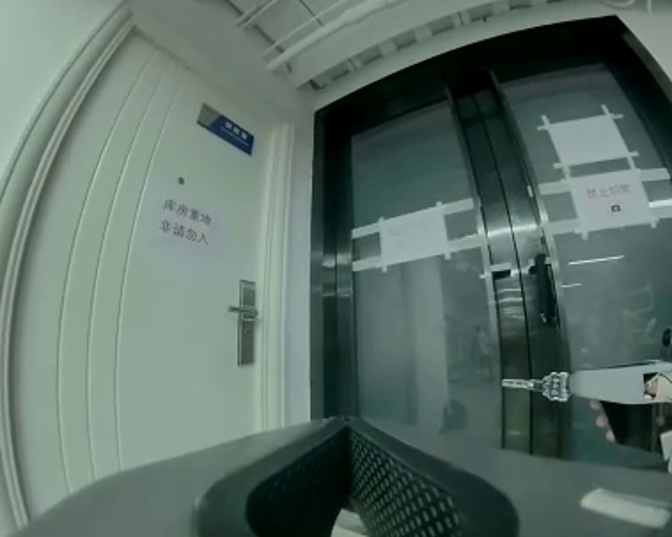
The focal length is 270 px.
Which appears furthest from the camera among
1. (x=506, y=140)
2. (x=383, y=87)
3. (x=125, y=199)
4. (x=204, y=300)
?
(x=383, y=87)

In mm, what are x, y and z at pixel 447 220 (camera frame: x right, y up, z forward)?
(500, 221, 1141)

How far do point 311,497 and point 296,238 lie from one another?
1.268 m

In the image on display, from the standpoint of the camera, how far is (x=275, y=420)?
968 mm

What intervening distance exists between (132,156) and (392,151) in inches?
48.03

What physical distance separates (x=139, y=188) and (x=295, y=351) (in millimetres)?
882

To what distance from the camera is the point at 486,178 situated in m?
1.052

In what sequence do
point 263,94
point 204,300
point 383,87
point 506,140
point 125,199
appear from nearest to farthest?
point 125,199
point 204,300
point 506,140
point 263,94
point 383,87

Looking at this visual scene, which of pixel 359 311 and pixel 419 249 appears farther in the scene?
pixel 359 311

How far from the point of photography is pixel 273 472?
2.47 inches

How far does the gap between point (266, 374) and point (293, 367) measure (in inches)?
6.23

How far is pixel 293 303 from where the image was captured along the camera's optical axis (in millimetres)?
1203

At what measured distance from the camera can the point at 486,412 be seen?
85.2cm

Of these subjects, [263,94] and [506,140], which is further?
[263,94]

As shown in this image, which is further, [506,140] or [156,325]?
[506,140]

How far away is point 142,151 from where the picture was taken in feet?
2.495

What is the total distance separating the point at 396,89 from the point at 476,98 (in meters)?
0.485

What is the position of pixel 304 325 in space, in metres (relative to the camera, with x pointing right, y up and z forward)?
(-0.153, -0.268, 1.241)

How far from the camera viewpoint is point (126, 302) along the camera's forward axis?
26.28 inches

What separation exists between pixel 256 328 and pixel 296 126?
1169 mm

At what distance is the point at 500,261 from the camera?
947mm

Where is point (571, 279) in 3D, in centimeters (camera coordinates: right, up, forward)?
(86.4, -2.5, 78.2)

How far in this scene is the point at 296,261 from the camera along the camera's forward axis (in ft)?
4.206
